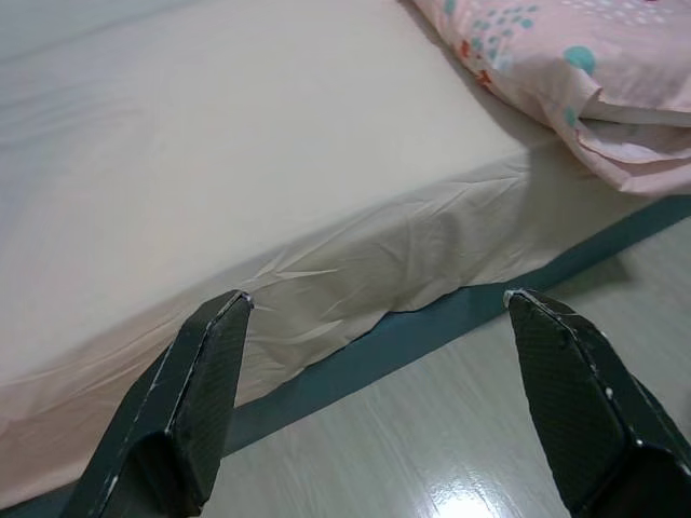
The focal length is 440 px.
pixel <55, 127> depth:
0.813 metres
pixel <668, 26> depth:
0.539 metres
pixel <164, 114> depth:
0.778 metres
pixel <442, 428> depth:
0.784 metres
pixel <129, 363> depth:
0.491 metres
